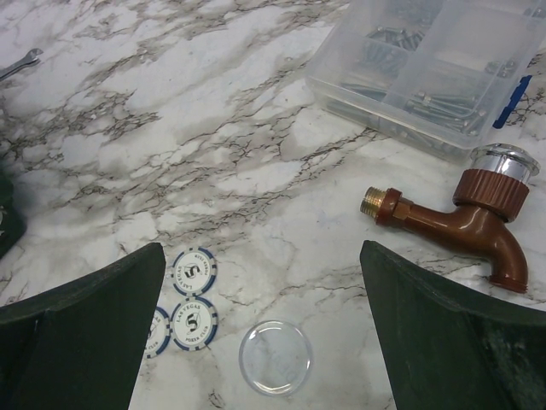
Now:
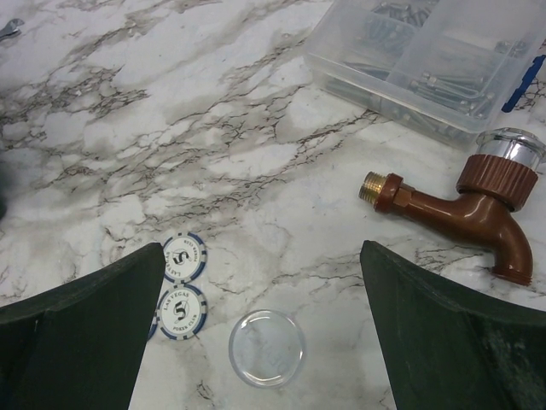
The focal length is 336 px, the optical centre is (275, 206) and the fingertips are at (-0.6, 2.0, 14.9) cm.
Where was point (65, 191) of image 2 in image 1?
[81, 210]
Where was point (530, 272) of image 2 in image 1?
[525, 280]
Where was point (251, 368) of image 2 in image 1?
[261, 377]
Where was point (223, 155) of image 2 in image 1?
[231, 173]
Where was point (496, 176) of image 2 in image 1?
[489, 189]
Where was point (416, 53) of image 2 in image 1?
[411, 74]
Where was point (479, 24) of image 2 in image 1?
[470, 45]
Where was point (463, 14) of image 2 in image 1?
[455, 36]
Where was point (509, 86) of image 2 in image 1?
[499, 104]
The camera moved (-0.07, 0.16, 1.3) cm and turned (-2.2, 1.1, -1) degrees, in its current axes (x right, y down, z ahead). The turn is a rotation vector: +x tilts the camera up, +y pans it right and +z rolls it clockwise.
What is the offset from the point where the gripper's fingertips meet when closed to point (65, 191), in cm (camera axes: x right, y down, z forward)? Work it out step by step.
Same point in image 1: (81, 210)
Lens distortion: small
Without the rotation = (81, 210) rotated by (2.2, -1.1, 1) degrees = (72, 194)
Disparity in x = 72 - 65 = 7 px, too small to triangulate
Estimated depth ~ 31.5 cm
Right of the camera ~ -19.9 cm
Down from the camera ~ -1.4 cm
From the fingertips = (right, down, depth) - fingertips = (-19.9, -1.4, 31.5) - (-0.6, 2.0, 14.9) = (-19.3, -3.4, 16.6) cm
Would the fingertips close on that exact spot? no
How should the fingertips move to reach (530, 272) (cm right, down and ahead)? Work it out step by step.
Same point in image 1: (525, 280)
Lens distortion: small
Without the rotation = (525, 280) rotated by (2.2, -1.1, 1) degrees = (512, 270)
Disparity in x = 512 - 530 = -18 px
Pixels from centre = 512 - 275 = 237 px
Depth = (focal length * move right - pixels from centre * move ahead) / disparity = (336 * (-0.07) - 237 * 1.3) / (-18) = (-23.52 - 308.1) / (-18) = -331.62 / (-18) = 18.4 cm
Right of the camera ~ 14.2 cm
Down from the camera ~ 3.6 cm
From the fingertips = (right, down, depth) - fingertips = (14.2, 3.6, 18.4) - (-0.6, 2.0, 14.9) = (14.8, 1.6, 3.5) cm
Would the fingertips close on that exact spot? no
